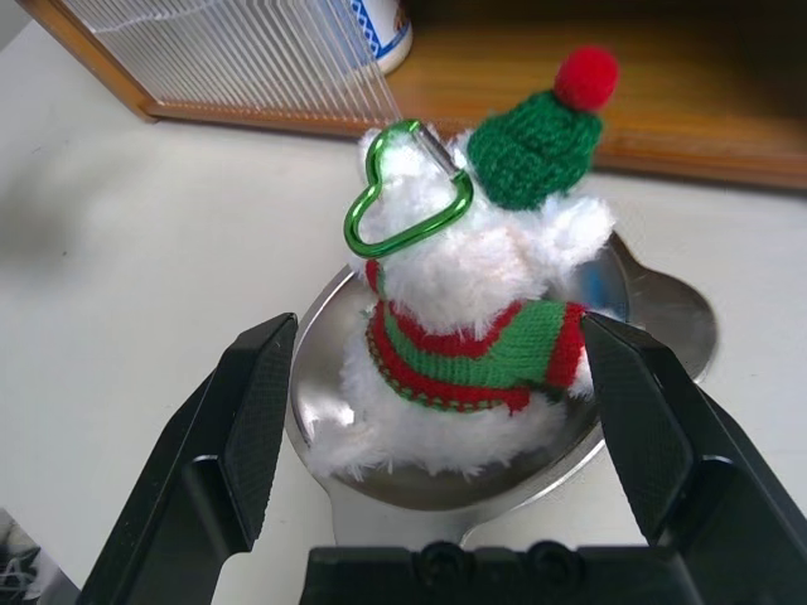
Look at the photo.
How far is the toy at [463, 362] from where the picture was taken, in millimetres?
Approximately 157 millimetres
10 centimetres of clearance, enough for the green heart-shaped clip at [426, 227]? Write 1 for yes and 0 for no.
1
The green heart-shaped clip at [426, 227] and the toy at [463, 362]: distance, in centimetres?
Approximately 4.6 centimetres
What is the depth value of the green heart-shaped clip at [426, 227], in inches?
Approximately 5.3 inches
